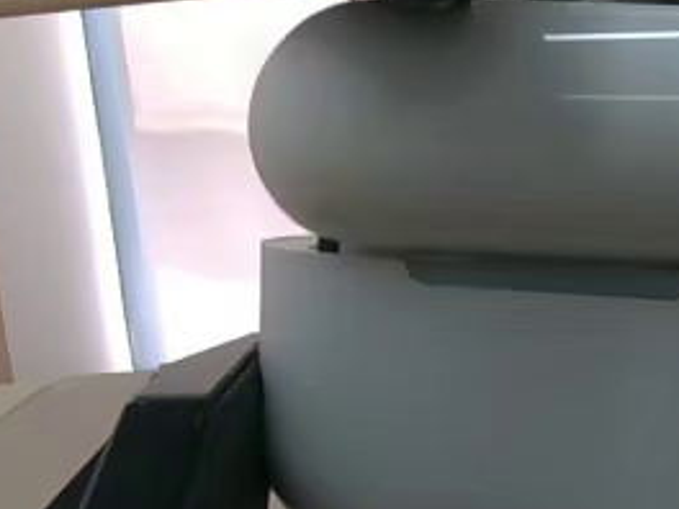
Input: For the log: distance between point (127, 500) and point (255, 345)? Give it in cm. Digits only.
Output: 2.9
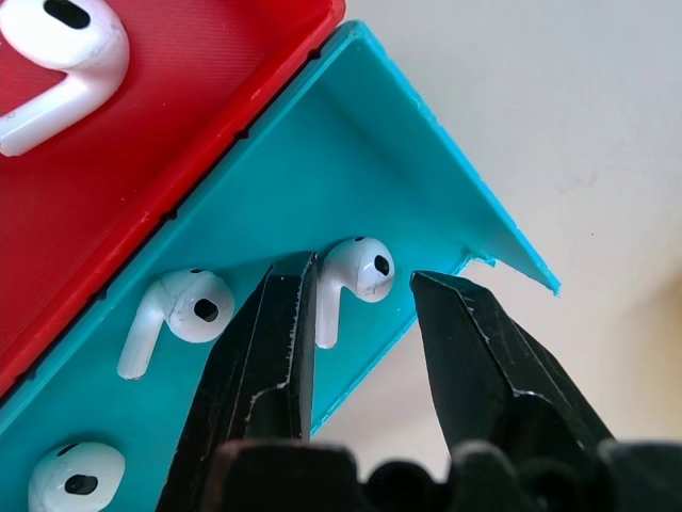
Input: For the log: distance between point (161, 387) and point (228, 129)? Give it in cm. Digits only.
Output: 6.7
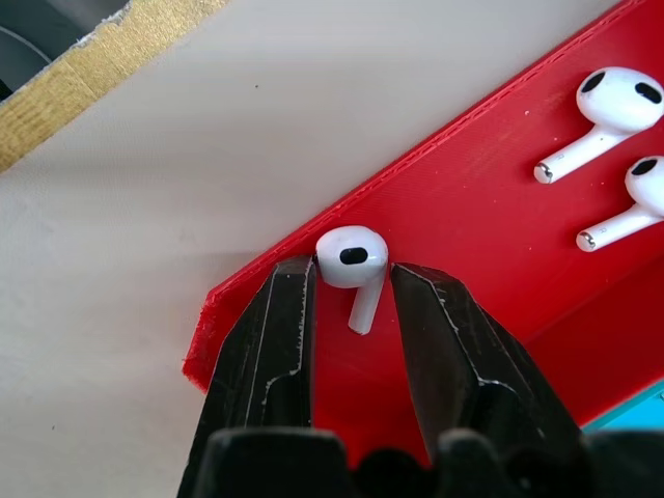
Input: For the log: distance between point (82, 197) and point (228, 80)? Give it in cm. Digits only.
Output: 4.6
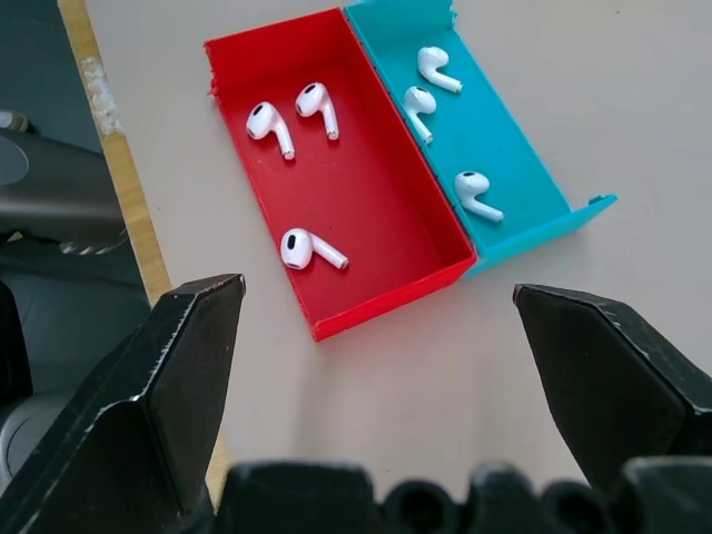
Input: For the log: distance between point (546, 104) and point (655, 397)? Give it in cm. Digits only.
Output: 23.8
